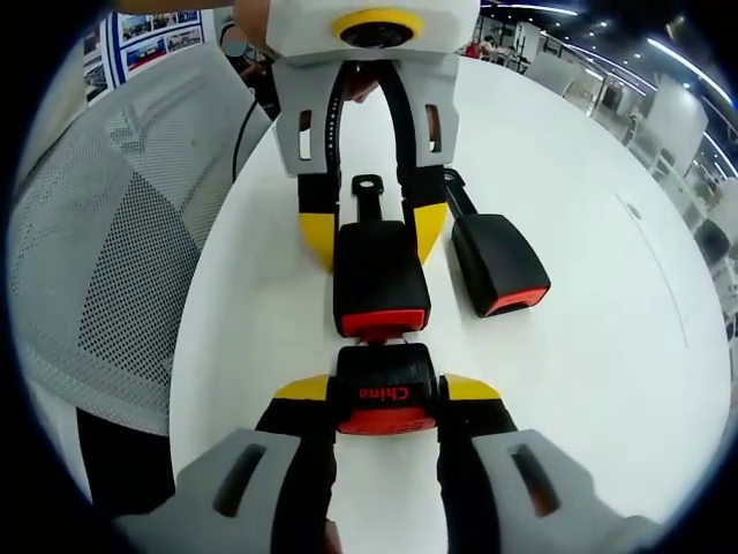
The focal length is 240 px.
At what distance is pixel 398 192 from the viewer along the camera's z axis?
0.214 m

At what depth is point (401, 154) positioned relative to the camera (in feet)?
0.402

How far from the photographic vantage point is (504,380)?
127mm

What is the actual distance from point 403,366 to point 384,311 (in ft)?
0.095

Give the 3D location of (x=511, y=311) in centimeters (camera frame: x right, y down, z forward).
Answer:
(9.2, 2.3, 14.7)

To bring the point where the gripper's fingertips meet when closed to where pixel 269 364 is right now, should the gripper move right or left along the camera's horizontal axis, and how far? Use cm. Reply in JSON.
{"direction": "left", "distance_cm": 6.8}

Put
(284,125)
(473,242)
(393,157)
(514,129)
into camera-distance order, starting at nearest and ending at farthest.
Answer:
1. (284,125)
2. (473,242)
3. (393,157)
4. (514,129)

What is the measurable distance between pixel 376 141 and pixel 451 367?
0.265m

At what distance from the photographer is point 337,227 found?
0.471 feet

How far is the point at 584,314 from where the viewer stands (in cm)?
14.9

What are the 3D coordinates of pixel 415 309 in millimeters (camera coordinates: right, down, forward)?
(20, 16, 121)

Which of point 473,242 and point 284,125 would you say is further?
point 473,242

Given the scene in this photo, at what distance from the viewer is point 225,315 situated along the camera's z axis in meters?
0.148

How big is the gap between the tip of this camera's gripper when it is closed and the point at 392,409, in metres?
0.026

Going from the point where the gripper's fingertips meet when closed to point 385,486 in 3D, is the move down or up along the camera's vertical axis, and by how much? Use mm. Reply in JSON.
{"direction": "down", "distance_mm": 50}

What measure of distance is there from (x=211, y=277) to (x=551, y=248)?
29.8cm

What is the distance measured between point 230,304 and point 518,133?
481 millimetres

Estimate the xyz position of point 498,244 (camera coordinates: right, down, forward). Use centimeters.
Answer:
(8.1, -2.2, 14.5)

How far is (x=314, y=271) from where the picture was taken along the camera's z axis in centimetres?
16.8

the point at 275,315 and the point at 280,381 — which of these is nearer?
the point at 280,381

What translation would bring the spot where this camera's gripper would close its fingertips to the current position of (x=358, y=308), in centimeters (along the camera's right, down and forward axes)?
(-1.3, -4.6, -0.6)

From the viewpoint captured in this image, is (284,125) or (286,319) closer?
(284,125)

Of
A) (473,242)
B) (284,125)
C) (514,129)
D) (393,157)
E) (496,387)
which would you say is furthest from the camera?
(514,129)

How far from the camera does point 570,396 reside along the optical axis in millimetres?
115

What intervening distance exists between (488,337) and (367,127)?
0.301 m

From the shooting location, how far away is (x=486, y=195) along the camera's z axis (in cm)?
21.9

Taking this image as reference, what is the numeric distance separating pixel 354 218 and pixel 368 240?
0.185 feet
